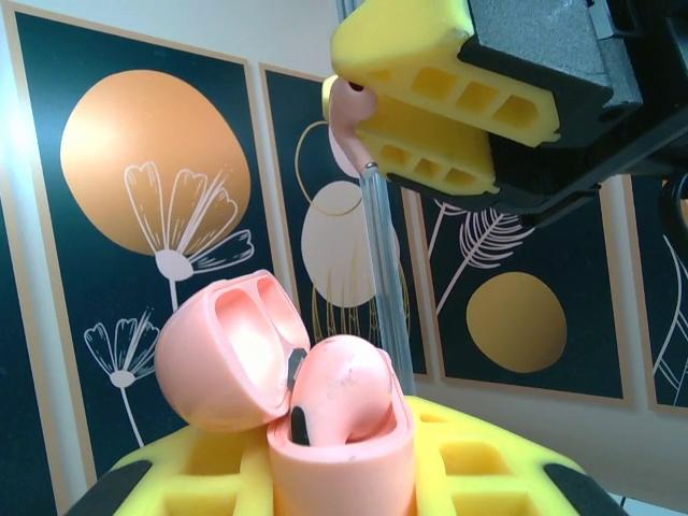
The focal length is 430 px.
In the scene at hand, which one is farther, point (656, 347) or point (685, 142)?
point (656, 347)

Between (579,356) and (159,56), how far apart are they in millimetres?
787

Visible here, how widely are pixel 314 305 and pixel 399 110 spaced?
65.7 centimetres

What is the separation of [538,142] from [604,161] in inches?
0.95

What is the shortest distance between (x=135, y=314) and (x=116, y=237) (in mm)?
103

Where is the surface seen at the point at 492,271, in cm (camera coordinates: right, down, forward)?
(27.1, 2.0, 76.2)

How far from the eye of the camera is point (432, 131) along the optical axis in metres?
0.140

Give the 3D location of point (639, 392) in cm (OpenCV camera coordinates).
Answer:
(44.4, 19.8, 62.9)

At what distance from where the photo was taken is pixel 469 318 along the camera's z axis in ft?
2.645

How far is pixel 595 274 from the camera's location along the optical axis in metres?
0.650

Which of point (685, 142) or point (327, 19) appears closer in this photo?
point (685, 142)

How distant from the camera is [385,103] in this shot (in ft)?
0.448

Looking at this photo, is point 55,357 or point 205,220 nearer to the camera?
point 55,357

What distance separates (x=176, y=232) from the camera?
60.1 centimetres

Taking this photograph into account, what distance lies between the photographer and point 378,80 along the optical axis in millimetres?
113

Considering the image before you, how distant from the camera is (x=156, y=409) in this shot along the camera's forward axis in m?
0.562

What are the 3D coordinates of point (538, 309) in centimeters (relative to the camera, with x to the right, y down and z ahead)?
(33.2, 8.2, 71.6)

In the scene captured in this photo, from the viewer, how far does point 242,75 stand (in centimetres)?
70.0

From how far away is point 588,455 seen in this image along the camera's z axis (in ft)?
2.242

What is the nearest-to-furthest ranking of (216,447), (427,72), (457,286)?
(216,447)
(427,72)
(457,286)

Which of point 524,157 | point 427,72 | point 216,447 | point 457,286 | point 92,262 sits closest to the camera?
point 216,447

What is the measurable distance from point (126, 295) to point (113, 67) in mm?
300

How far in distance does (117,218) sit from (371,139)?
50.6 cm
